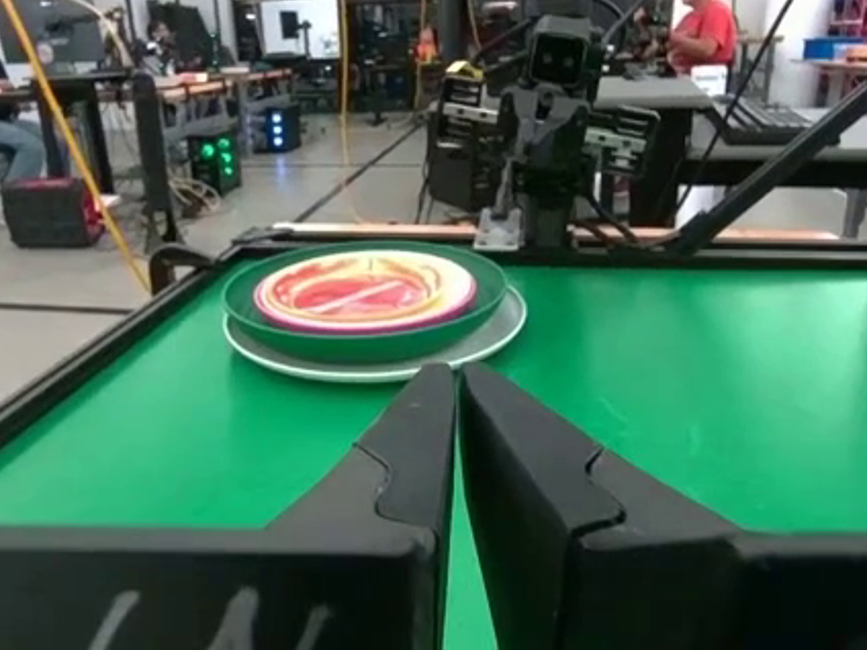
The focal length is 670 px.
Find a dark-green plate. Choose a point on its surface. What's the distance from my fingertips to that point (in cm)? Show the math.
Where the fingertips would meet: pixel (455, 405), depth ≈ 11.0 cm
Dark-green plate: pixel (403, 344), depth ≈ 49.8 cm
Forward = object depth - fingertip depth = 49.8 - 11.0 = 38.8 cm
Right of the fingertips ≈ -0.3 cm
Down from the fingertips ≈ 2.2 cm
Straight-line distance = √(forward² + right² + down²) = √(38.8² + (-0.3)² + 2.2²) = 38.9 cm
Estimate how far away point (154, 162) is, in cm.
356.0
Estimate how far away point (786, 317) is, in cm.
57.5
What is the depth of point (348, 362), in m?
0.500
